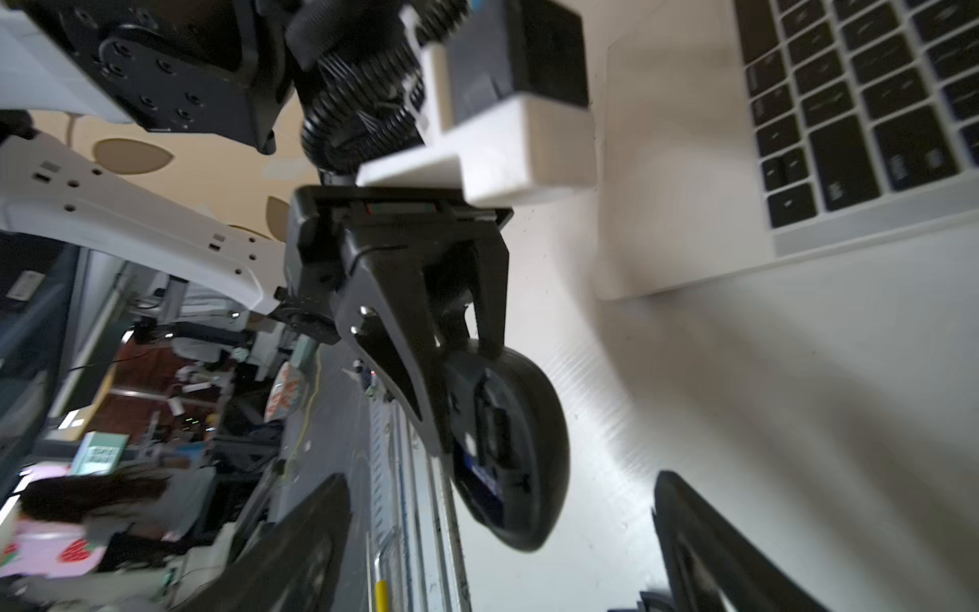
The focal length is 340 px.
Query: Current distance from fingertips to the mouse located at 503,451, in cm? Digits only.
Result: 1.3
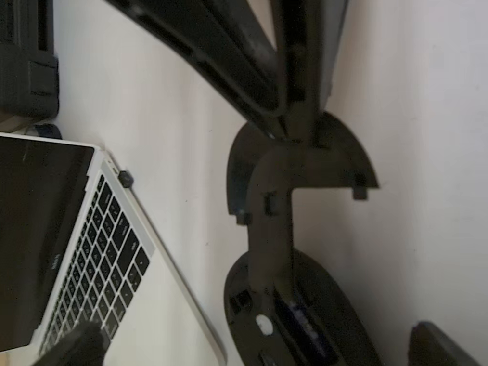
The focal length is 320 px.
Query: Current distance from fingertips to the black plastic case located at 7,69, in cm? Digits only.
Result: 38.5
